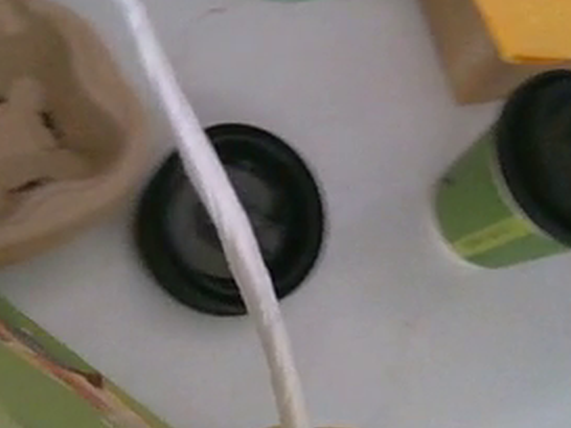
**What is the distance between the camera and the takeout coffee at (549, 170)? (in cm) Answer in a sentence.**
Seen from the camera, the takeout coffee at (549, 170) lies at a depth of 36.3 cm.

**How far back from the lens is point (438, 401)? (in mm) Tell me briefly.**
The camera is separated from point (438, 401) by 446 mm.

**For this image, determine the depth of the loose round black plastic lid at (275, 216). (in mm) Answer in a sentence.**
The loose round black plastic lid at (275, 216) has a depth from the camera of 415 mm.

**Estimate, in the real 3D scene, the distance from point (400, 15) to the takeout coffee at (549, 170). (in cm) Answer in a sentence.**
The real-world distance between point (400, 15) and the takeout coffee at (549, 170) is approximately 19.0 cm.

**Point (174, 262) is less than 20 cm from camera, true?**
Nope

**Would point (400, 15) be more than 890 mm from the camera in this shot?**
Nope

